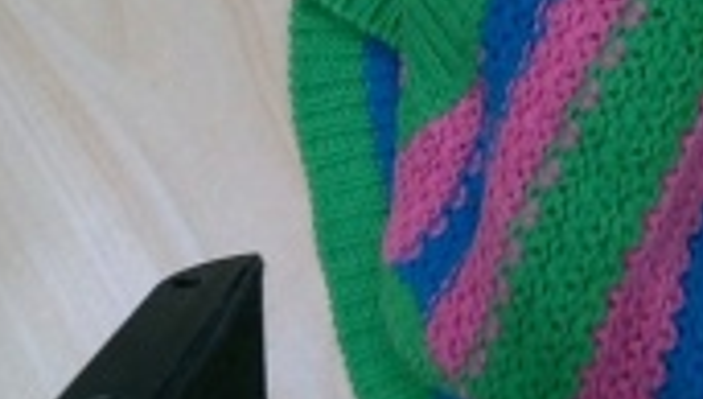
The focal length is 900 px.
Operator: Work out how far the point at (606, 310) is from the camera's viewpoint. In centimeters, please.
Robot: Roughly 13.7 cm.
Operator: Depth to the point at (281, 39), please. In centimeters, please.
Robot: Roughly 20.7 cm.
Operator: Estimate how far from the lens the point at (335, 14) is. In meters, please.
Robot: Roughly 0.196 m.
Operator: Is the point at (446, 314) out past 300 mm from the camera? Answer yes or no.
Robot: No.
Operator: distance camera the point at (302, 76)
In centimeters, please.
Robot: Roughly 19.8 cm.
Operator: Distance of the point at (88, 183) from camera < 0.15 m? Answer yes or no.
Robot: No.
